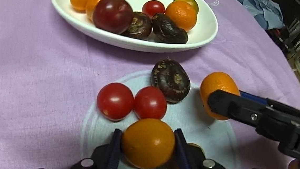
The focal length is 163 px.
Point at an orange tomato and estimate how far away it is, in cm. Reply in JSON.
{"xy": [147, 143], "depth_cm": 10.0}
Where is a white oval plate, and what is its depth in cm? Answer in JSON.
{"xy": [205, 40], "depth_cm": 17.7}
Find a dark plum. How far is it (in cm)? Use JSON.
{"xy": [112, 15], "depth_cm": 12.8}
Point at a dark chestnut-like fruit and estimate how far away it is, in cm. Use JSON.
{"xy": [170, 80], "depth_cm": 15.0}
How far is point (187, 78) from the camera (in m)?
0.16
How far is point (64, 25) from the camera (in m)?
0.17
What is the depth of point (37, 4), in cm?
18.2
